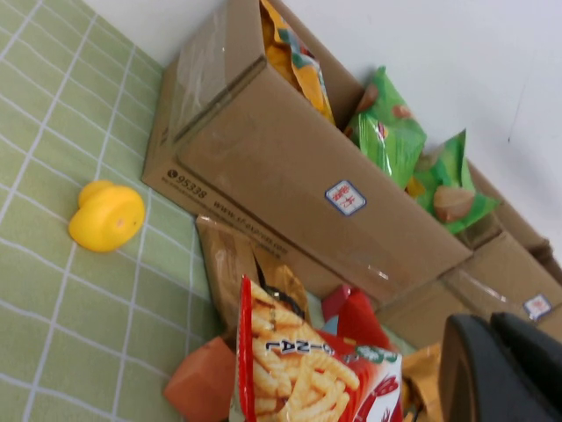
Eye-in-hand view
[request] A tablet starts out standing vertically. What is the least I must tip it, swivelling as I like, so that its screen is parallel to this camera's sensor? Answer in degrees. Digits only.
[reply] 23
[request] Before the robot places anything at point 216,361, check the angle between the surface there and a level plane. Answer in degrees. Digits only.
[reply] 30
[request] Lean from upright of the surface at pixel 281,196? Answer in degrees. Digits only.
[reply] 2
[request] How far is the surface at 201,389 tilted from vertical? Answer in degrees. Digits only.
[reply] 5
